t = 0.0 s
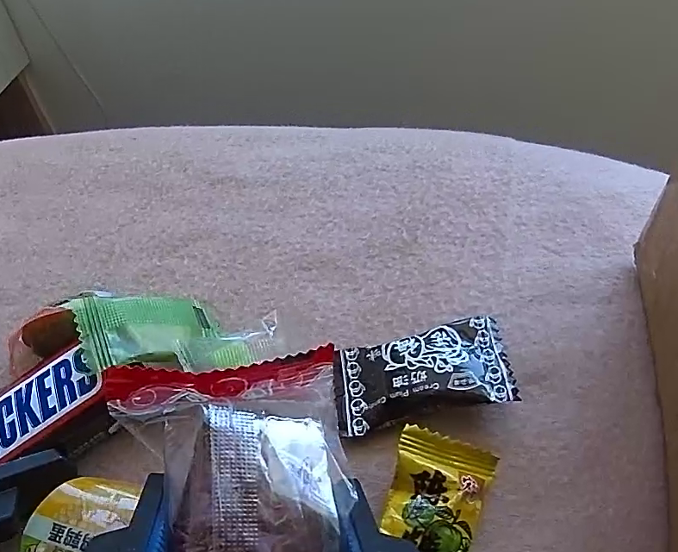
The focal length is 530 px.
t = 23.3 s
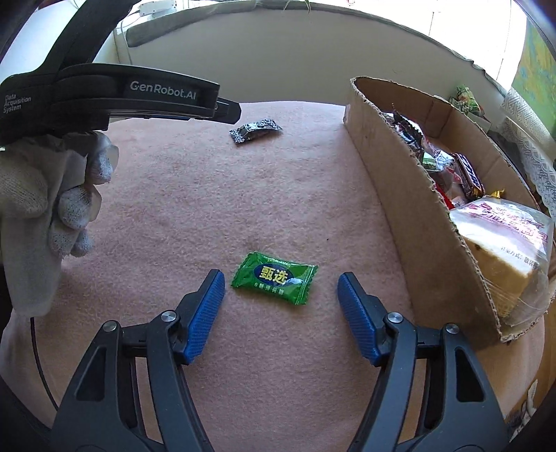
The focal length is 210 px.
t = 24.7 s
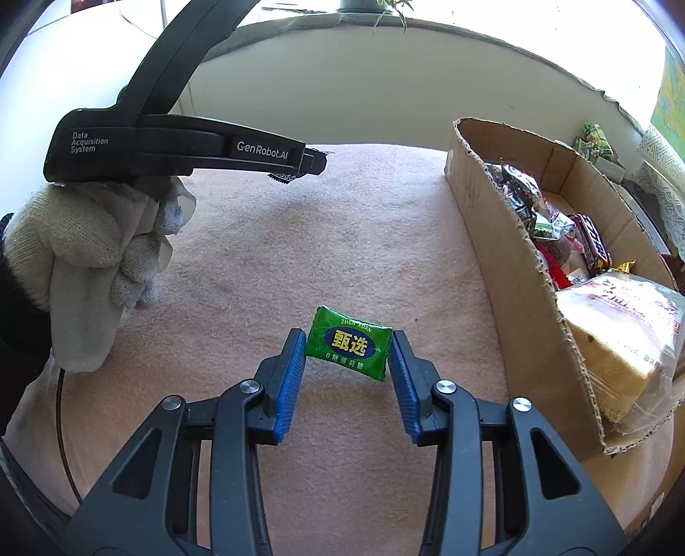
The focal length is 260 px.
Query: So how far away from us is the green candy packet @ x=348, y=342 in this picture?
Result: About 11.2 cm
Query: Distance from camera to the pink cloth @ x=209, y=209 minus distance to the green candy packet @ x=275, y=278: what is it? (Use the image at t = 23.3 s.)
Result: About 3.8 cm
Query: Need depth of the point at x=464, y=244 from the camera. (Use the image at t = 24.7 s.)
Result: About 17.9 cm
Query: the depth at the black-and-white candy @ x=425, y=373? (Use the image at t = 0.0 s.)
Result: About 14.0 cm
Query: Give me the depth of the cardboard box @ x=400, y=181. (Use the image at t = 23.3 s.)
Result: About 11.6 cm
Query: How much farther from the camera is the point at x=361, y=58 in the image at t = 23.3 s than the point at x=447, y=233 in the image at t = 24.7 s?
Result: 29.5 cm
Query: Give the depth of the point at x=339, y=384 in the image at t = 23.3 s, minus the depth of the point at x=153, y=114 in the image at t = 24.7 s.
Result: 2.2 cm
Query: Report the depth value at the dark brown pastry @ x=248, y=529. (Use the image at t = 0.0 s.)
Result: About 8.6 cm
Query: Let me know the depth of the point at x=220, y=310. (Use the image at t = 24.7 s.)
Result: About 15.0 cm
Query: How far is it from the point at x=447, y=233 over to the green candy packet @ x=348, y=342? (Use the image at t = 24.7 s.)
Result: About 12.1 cm
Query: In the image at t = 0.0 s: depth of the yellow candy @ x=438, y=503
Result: About 11.9 cm
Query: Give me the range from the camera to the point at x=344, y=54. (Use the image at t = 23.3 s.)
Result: About 47.5 cm
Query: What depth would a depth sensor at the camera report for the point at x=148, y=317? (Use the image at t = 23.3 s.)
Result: About 10.3 cm
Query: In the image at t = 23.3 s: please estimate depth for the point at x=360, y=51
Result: About 46.2 cm
